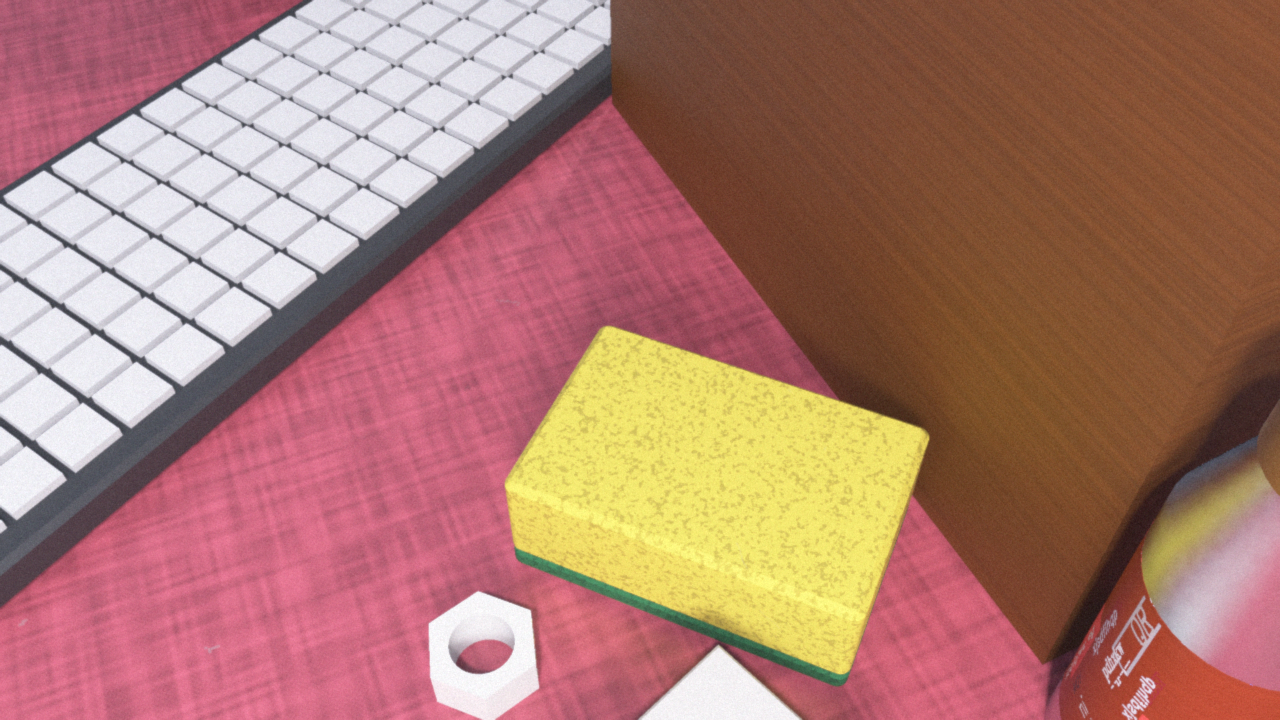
Say which is nearer to the lens: the point at (695, 595) or the point at (1182, 262).
The point at (1182, 262) sits closer.
Looking at this photo, what's the depth of the nut at (470, 630)? Round it.
About 31 cm.
Estimate the distance that separates the sponge at (717, 500) and the nut at (470, 630). Round it.
Straight line: 7 cm.
Measure how far the point at (251, 92) and the point at (702, 1) are from each other. Round it.
That's roughly 18 cm.
please estimate depth for the sponge at (717, 500)
Round it.
Approximately 30 cm.
the depth at the point at (1011, 467)? Round it.
I'd estimate 29 cm.
How far apart, point to point, are the point at (1064, 617) and the point at (1182, 262)? Round it.
approx 11 cm
Where along the depth axis is the point at (251, 92), counting from the camera? Round it.
I'd say 44 cm.
